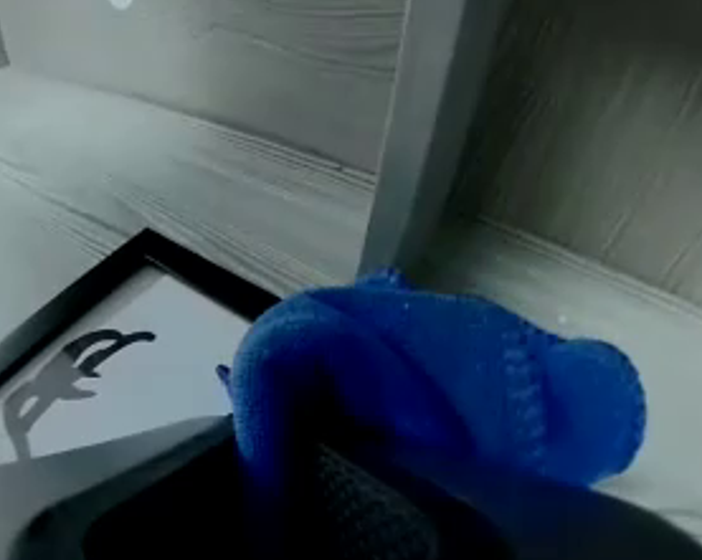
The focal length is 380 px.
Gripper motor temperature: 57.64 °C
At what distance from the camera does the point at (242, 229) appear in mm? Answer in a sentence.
It's roughly 202 mm from the lens.
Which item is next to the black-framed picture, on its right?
A blue fabric item
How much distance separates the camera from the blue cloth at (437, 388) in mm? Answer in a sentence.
I'd say 110 mm.
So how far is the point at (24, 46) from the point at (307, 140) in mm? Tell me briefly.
approx 443 mm
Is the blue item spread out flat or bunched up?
Bunched up
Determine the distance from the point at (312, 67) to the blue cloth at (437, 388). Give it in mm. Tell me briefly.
Best guess: 206 mm.
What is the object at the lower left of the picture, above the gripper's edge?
It is a black-framed picture showing a dark design on a white background.
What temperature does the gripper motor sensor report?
The gripper motor sensor reports a temperature of 57.64 °C.
